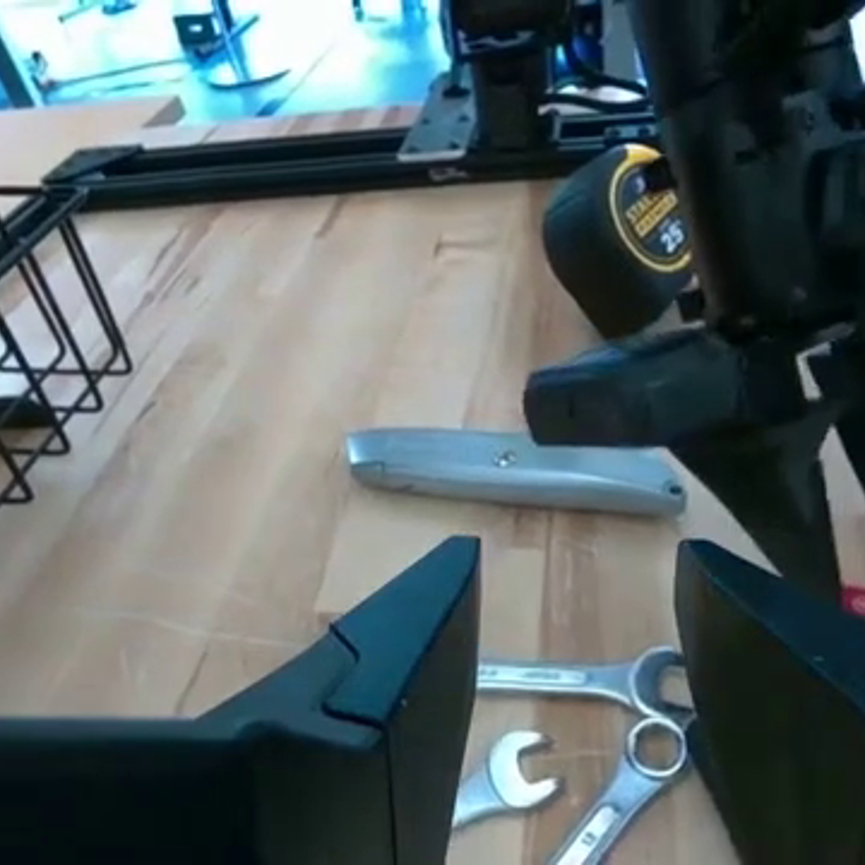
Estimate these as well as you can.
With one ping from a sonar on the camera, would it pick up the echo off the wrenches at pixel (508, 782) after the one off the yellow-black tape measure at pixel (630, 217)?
no
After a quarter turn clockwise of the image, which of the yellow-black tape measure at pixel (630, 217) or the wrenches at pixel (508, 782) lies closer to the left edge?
the wrenches
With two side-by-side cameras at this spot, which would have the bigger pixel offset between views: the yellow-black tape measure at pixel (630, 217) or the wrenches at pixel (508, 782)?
the wrenches
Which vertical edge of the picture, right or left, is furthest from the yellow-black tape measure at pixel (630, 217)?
left
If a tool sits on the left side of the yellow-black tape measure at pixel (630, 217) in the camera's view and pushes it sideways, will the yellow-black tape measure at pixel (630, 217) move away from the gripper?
yes
